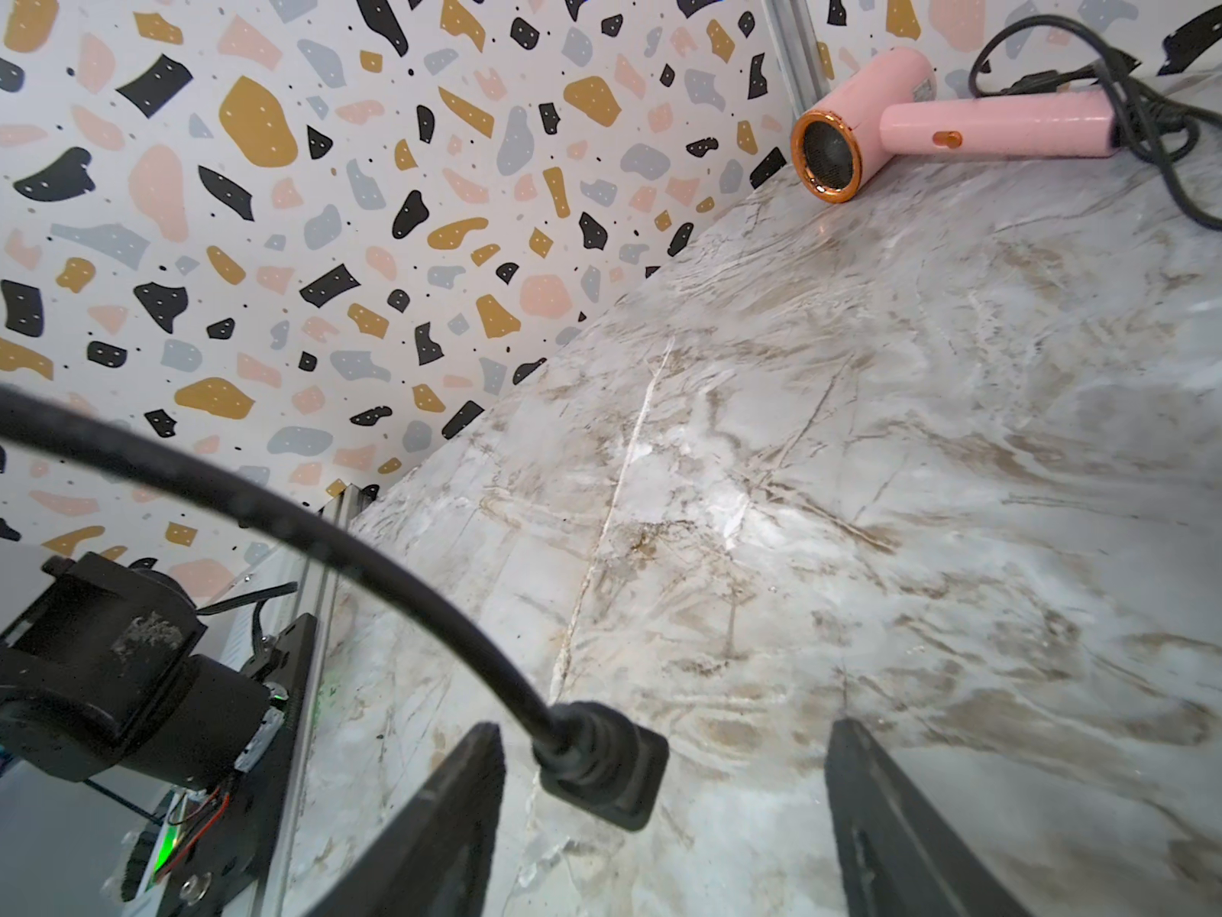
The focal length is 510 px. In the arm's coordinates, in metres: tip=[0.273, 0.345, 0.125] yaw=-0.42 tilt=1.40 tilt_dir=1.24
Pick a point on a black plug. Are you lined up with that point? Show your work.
Black plug: pixel (608, 769)
Where the gripper would land, going straight down: (831, 910)
Offset right in the image ~ -0.014 m
Offset up in the image ~ 0.000 m
Image right, in the arm's axes = (cos(yaw), sin(yaw)) = (cos(-0.42), sin(-0.42)) = (0.913, -0.408)
Image up, in the arm's axes = (-sin(yaw), cos(yaw)) = (0.408, 0.913)
Move = offset right * image right + offset up * image up = -0.014 * (0.913, -0.408) + 0.000 * (0.408, 0.913) = (-0.013, 0.006) m
New position = tip + move = (0.273, 0.345) + (-0.013, 0.006) = (0.260, 0.351) m
Length of the move = sqrt((-0.013)**2 + 0.006**2) = 0.014 m
Lined up (within 0.02 m)? 0.014 < 0.02, so yes
